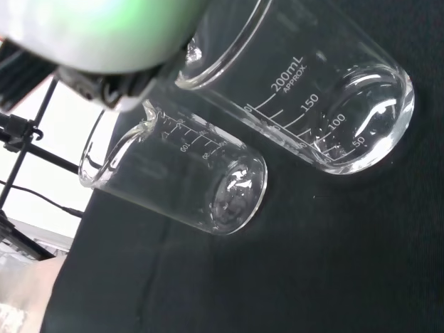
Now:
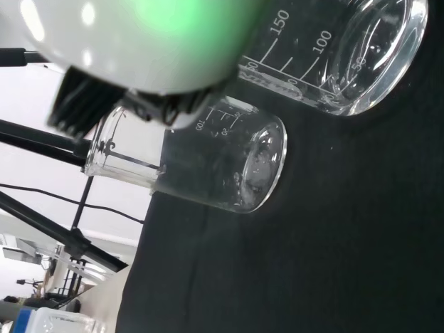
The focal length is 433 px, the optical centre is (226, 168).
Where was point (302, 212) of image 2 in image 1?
[279, 247]
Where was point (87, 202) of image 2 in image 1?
[14, 183]
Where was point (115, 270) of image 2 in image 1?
[38, 258]
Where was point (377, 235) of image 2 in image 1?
[354, 283]
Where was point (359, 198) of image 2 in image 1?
[339, 247]
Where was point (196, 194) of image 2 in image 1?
[178, 214]
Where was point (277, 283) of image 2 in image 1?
[249, 306]
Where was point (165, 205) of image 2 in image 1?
[113, 205]
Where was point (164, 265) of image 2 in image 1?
[111, 265]
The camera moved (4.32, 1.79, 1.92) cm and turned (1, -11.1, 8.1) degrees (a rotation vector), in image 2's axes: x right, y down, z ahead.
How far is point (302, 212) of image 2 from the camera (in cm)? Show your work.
Same point in image 1: (279, 247)
Lens distortion: small
Corrected for the turn = (279, 247) rotated by (-1, 11.1, -8.1) degrees = (379, 244)
Disparity in x = 379 - 302 = 77 px
Pixels from centre = 379 - 226 = 153 px
Depth = (focal length × move right - pixels from centre × move ahead) / disparity = (433 × 4.32 - 153 × 1.92) / 77 = (1870.56 - 293.76) / 77 = 1576.8 / 77 = 20.5 cm
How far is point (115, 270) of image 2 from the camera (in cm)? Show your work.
Same point in image 1: (38, 258)
Lens distortion: small
Corrected for the turn = (38, 258) rotated by (-1, 11.1, -8.1) degrees = (144, 279)
Disparity in x = 144 - 115 = 29 px
Pixels from centre = 144 - 226 = -82 px
Depth = (focal length × move right - pixels from centre × move ahead) / disparity = (433 × 4.32 - (-82) × 1.92) / 29 = (1870.56 - (-157.44)) / 29 = 2028 / 29 = 69.9 cm
